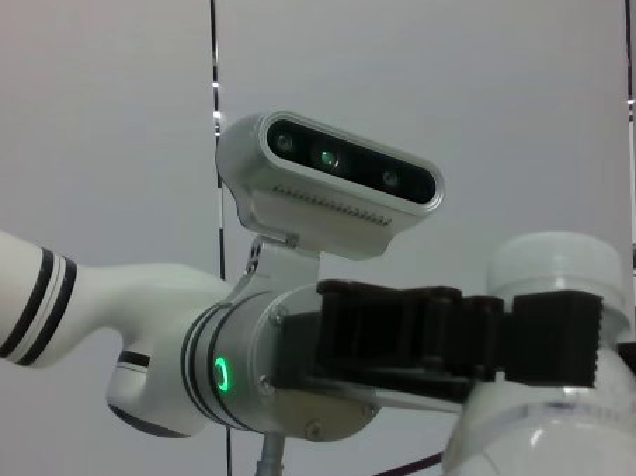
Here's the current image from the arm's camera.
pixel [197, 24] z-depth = 78.3 cm
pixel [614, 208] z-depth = 82.8 cm
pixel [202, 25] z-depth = 78.3 cm
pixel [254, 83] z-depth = 78.6 cm
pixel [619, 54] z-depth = 83.8 cm
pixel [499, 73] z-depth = 81.8 cm
